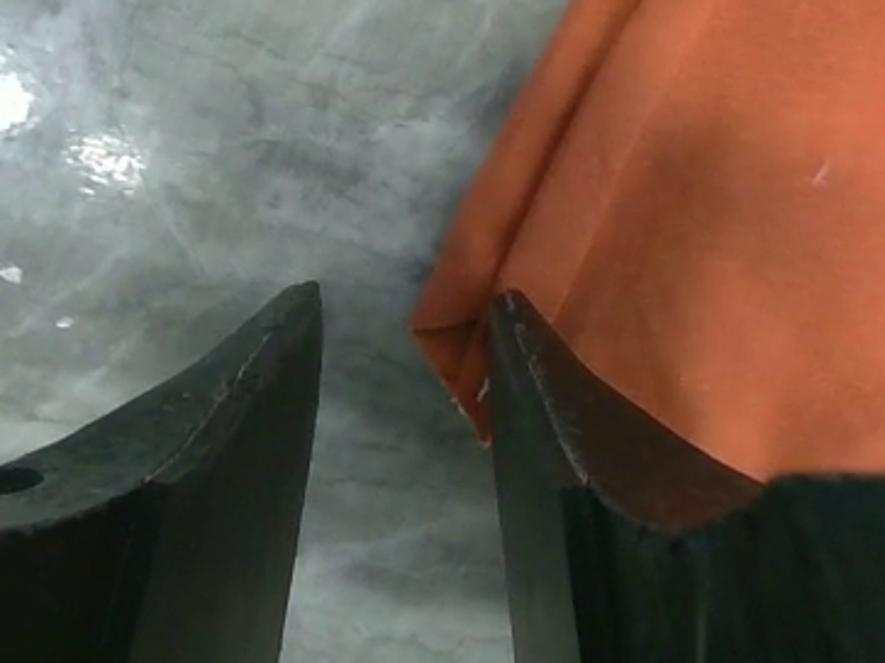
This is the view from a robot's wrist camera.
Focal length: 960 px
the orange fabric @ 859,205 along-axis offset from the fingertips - 1.2 cm
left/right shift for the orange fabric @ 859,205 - Right: 7.0 cm
